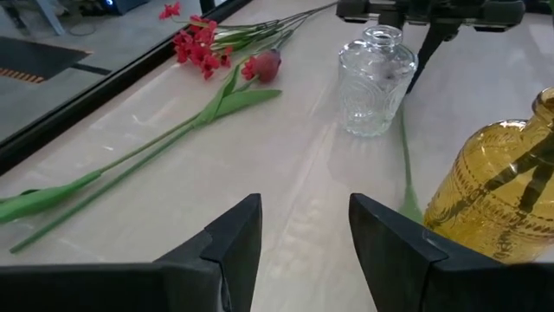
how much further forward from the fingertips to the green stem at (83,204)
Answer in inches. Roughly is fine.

Around 5 inches to go.

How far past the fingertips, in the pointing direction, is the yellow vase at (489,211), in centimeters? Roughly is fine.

I'd say 4 centimeters.

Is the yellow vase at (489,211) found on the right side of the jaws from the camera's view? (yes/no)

yes

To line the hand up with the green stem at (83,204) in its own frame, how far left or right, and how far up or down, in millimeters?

Shift 190 millimeters left and 71 millimeters down.

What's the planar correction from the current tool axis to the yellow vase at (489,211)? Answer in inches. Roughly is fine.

Go 4 inches right and 1 inch down.

